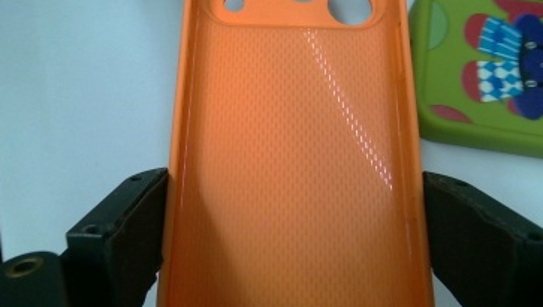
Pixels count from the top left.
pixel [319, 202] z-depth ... 9.0 centimeters
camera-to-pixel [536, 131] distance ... 12.8 centimeters
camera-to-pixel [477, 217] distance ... 6.9 centimeters
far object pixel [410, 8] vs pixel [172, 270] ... Pixel [410, 8]
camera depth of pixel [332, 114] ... 9.8 centimeters
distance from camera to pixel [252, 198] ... 8.9 centimeters
